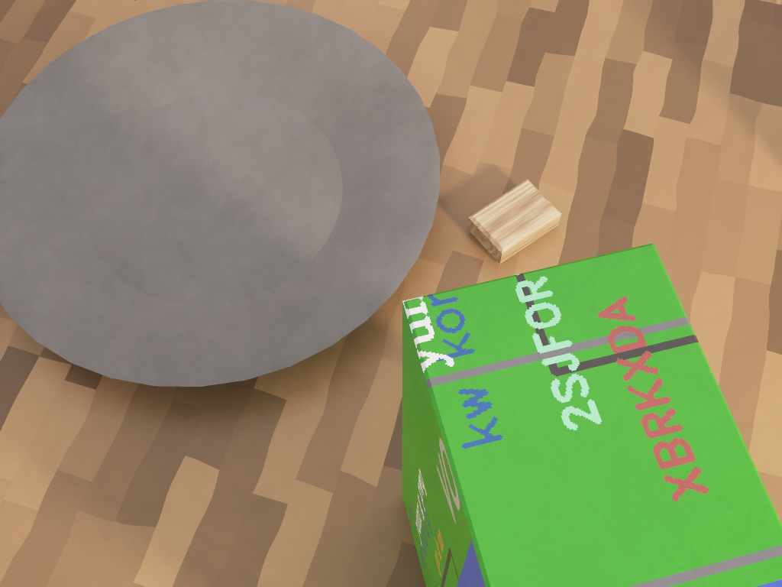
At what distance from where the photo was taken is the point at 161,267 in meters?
0.387

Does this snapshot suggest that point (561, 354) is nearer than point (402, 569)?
Yes

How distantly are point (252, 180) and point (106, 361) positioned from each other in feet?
0.356

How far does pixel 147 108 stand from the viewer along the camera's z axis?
16.82 inches

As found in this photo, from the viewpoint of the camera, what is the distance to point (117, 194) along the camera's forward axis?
1.330 feet

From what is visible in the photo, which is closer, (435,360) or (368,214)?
(435,360)

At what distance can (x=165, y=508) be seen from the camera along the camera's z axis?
1.123 ft

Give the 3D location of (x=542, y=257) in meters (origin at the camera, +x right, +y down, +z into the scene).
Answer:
(0.067, -0.016, 0.392)

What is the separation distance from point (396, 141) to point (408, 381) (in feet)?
0.658

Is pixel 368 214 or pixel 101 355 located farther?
pixel 368 214

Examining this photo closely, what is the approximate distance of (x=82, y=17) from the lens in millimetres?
462

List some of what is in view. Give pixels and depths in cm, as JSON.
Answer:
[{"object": "block", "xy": [513, 221], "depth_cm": 38.7}]

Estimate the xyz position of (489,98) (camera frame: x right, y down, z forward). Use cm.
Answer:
(4.8, -9.5, 43.4)

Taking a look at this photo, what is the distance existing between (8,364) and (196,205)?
0.104 m

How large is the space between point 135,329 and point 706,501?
0.832 ft

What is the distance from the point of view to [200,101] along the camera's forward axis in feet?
1.411

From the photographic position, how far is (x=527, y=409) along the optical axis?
186 millimetres

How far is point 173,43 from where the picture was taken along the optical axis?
1.423 ft
